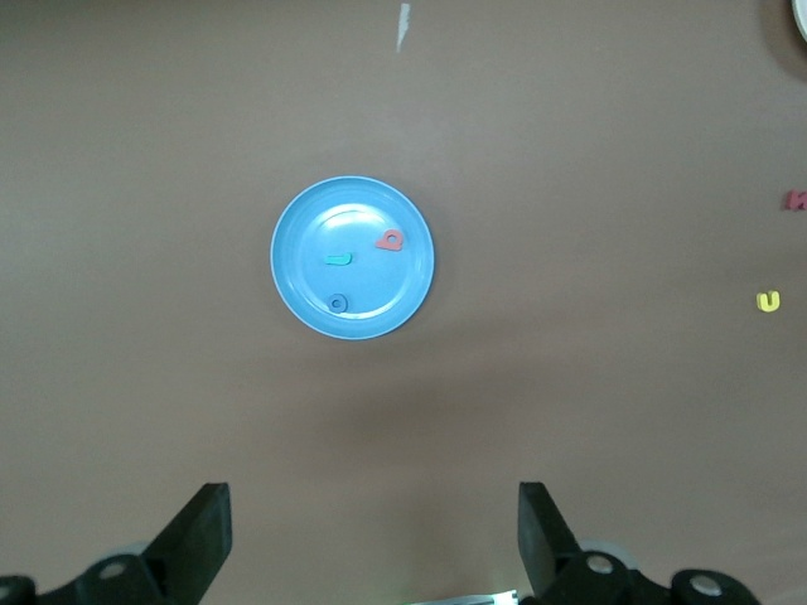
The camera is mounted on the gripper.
Width of the blue plate at 351,252 please. Roughly is fine.

Probably around 20 cm.

